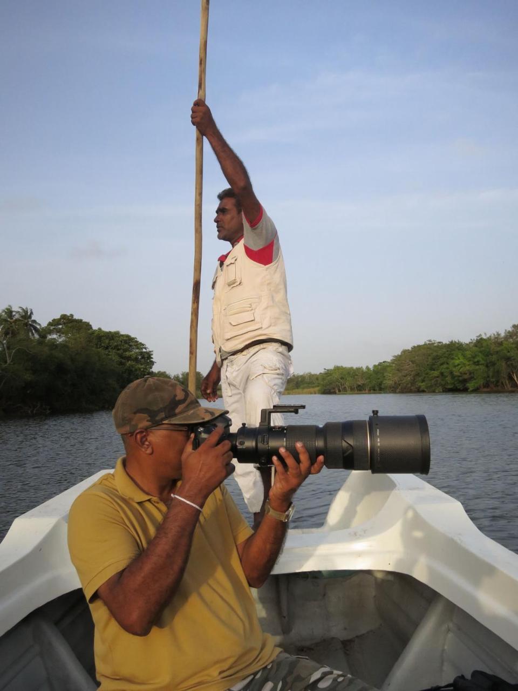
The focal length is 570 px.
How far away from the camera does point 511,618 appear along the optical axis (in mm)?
1567

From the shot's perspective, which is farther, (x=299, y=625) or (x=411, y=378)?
(x=411, y=378)

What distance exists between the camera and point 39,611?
6.66 ft

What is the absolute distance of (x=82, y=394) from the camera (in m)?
40.1

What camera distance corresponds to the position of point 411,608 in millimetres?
2326

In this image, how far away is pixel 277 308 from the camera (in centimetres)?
308

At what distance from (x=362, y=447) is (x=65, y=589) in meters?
1.26

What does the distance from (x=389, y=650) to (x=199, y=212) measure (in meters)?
2.25

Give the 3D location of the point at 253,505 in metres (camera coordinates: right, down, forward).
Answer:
(-0.03, 0.83, 2.96)

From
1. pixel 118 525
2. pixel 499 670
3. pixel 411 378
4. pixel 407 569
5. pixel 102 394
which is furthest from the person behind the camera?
pixel 411 378

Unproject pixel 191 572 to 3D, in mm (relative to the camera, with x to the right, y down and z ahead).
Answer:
(-181, 610, 1530)

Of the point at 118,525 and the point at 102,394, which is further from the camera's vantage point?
the point at 102,394

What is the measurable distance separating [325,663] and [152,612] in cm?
143

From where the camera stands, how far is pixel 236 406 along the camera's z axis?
320 cm

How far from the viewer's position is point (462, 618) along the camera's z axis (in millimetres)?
2002

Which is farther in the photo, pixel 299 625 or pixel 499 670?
pixel 299 625

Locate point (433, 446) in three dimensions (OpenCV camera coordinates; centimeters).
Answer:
(459, 264, 1495)

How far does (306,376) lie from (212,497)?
74593mm

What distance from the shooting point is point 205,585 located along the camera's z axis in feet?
5.04

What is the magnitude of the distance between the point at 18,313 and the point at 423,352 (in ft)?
127

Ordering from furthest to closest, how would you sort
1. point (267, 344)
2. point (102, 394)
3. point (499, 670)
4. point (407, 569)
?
point (102, 394)
point (267, 344)
point (407, 569)
point (499, 670)

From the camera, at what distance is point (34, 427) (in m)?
25.8

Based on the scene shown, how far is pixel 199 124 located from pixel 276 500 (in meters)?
1.84
